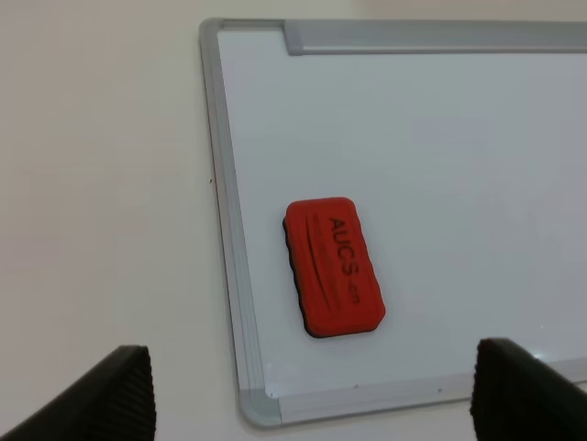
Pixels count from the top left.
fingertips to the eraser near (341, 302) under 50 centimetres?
Yes.
